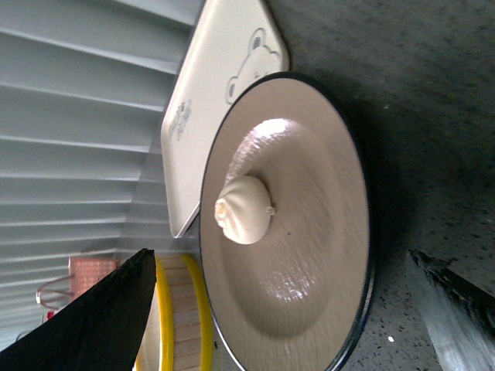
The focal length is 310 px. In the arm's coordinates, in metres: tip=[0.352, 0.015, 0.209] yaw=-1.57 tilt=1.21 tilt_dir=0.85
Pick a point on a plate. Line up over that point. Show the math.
Plate: pixel (289, 293)
Where the gripper would land: (461, 253)
Gap right in the picture ≈ -0.117 m
Gap up in the picture ≈ -0.038 m
Picture right, in the arm's axes = (cos(yaw), sin(yaw)) = (cos(-1.57), sin(-1.57)) = (0.001, -1.000)
Picture up, in the arm's axes = (-sin(yaw), cos(yaw)) = (1.000, 0.001)
Move = gap right × picture right + gap up × picture up = -0.117 × (0.001, -1.000) + (-0.038) × (1.000, 0.001) = (-0.038, 0.117) m
Target = tip + move = (0.352, 0.015) + (-0.038, 0.117) = (0.314, 0.132) m
Length of the move = √((-0.038)² + 0.117²) = 0.123 m
Lined up before moving (within 0.02 m)? 0.123 ≥ 0.02, so no
